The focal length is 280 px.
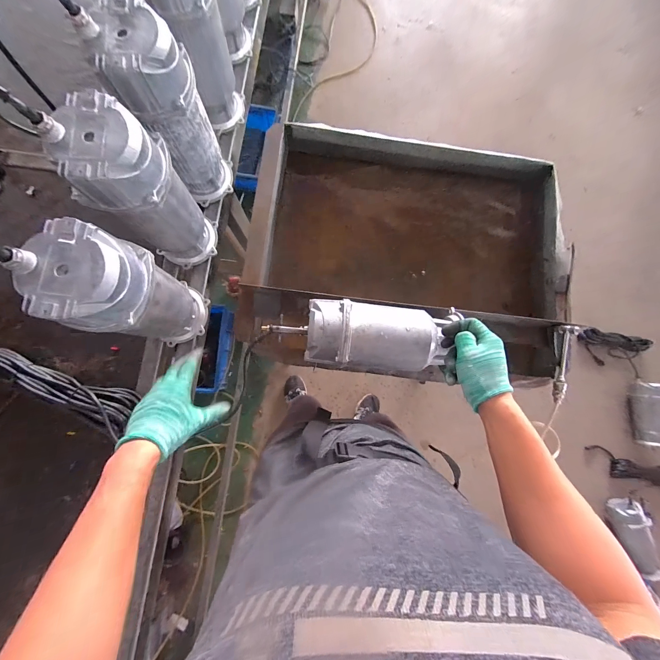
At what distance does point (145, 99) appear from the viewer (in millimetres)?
400

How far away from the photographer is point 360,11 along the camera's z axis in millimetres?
1745

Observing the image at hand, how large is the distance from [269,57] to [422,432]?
7.358 feet

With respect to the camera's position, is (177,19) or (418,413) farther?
(418,413)

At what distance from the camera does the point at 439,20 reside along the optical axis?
1.696 m

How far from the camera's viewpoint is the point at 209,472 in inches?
53.31

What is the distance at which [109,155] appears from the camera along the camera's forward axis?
347 mm

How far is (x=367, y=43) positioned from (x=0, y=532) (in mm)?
2686

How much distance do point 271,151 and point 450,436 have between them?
1367 millimetres

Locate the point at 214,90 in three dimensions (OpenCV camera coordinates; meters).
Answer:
(-0.242, -0.500, 0.581)

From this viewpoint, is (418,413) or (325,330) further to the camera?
(418,413)

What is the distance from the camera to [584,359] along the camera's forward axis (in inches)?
58.64

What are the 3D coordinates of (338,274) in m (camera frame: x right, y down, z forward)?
(0.025, -0.168, 0.843)

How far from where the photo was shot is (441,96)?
5.866 ft

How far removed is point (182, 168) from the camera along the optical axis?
0.540 metres

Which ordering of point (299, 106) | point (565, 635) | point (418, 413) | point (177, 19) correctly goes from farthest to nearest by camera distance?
point (299, 106), point (418, 413), point (177, 19), point (565, 635)

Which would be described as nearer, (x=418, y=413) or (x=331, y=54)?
(x=418, y=413)

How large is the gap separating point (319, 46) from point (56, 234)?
2.111m

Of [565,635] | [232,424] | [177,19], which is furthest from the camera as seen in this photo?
[232,424]

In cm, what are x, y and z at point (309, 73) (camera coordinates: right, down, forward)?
(-12.5, -154.8, 168.2)

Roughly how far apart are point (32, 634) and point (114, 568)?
0.066 meters

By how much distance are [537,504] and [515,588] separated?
0.597 feet

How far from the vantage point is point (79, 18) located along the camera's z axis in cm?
35.1
